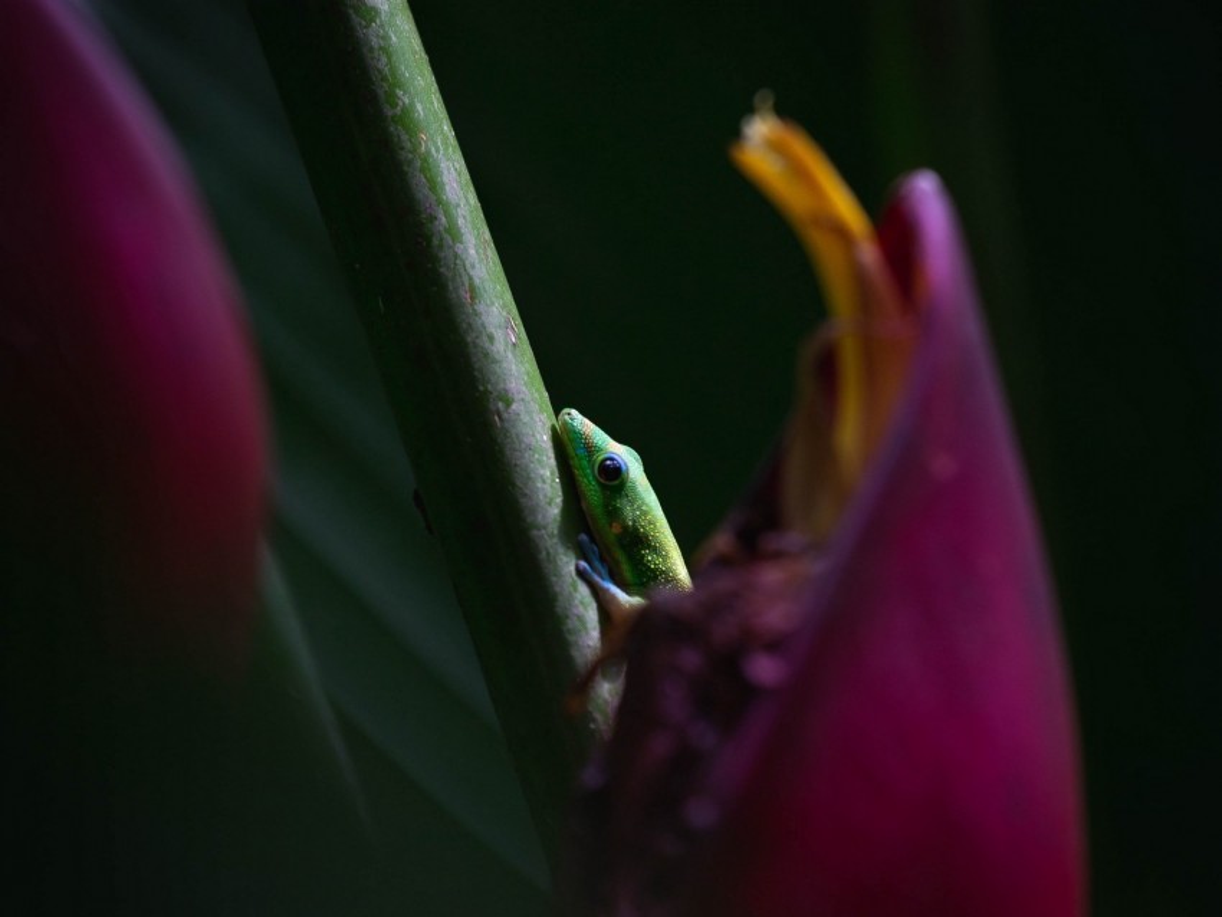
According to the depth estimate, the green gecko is 7 inches from the camera.
